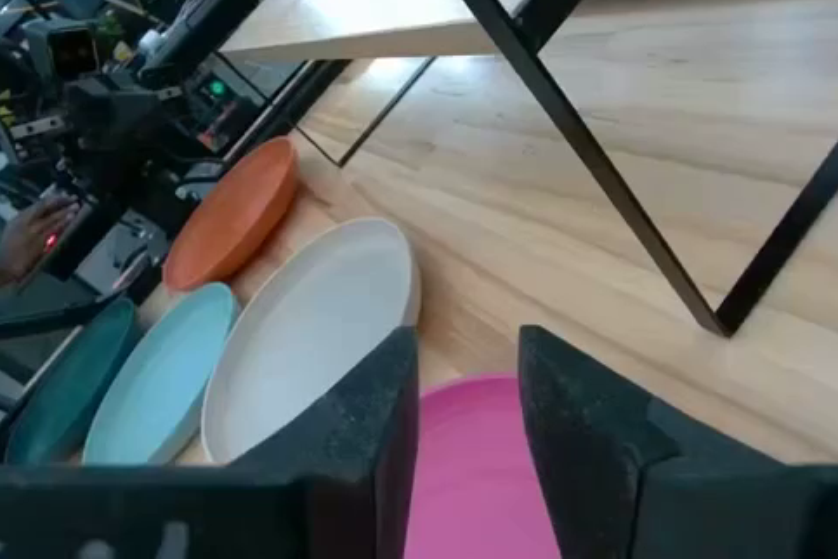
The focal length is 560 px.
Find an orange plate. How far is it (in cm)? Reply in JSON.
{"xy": [226, 212], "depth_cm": 65.0}
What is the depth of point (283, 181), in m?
0.551
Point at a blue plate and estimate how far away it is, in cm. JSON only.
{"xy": [144, 420], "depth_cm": 47.6}
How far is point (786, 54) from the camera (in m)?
0.278
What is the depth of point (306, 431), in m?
0.066
